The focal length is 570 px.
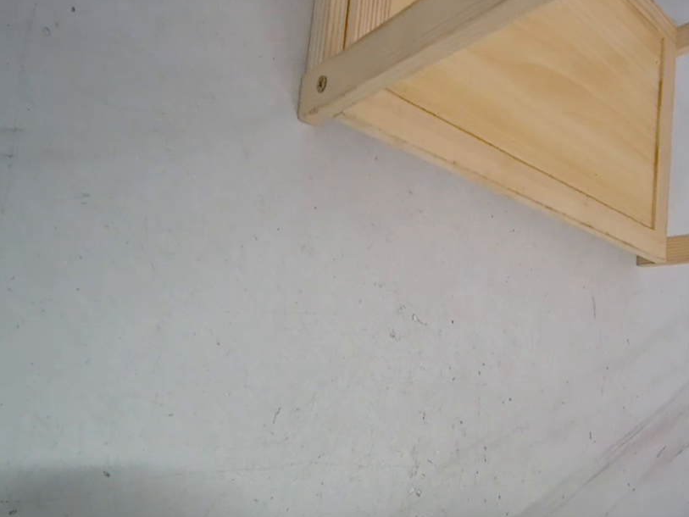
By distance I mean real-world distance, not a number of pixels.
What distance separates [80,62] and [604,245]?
345 millimetres

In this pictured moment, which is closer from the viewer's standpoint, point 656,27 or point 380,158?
point 380,158

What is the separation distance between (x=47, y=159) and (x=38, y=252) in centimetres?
3.0

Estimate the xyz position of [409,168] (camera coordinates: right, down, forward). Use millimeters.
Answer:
(37, -44, 306)

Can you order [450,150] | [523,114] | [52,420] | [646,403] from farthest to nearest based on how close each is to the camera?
[646,403]
[523,114]
[450,150]
[52,420]

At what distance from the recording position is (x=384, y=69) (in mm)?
219

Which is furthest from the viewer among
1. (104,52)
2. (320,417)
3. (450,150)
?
(450,150)

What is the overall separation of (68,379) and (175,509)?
0.06m

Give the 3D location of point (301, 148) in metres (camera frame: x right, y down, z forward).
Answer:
(-0.016, -0.045, 0.270)

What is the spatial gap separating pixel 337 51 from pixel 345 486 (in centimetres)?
18.6

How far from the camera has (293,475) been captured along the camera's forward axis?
253 millimetres

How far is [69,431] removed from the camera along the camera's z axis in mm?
210

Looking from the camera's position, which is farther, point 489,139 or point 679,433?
point 679,433

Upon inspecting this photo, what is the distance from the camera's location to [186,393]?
232mm

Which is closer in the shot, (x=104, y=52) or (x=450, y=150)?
(x=104, y=52)

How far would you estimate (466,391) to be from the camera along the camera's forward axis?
0.32 meters

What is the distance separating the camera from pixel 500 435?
32.9 cm

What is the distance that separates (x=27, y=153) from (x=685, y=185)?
19.52 inches

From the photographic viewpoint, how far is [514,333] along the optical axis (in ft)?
1.13

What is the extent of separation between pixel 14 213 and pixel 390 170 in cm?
16.2

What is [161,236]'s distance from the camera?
0.23m

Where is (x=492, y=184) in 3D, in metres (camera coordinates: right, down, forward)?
(0.083, -0.037, 0.308)

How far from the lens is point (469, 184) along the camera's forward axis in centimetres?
32.9
